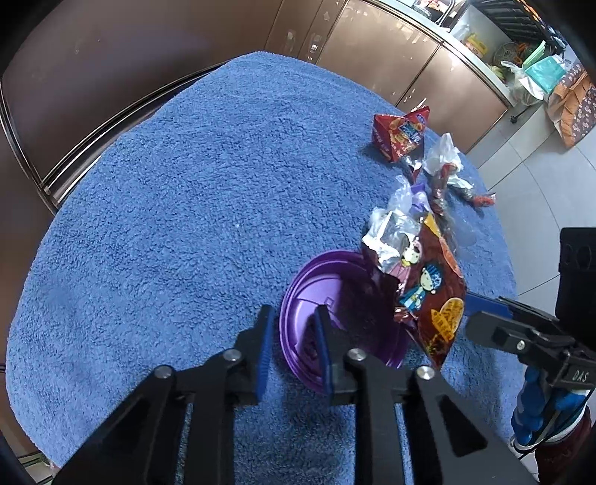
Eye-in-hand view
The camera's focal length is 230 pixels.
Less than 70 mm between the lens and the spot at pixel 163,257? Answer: no
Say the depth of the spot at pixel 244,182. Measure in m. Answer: I'd say 0.163 m.
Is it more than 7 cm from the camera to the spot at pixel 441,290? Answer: yes
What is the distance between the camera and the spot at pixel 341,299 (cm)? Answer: The spot at pixel 341,299 sits about 13.8 cm away.
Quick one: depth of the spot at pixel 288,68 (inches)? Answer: Approximately 11.6 in.
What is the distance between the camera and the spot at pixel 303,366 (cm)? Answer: Close to 10.8 cm.
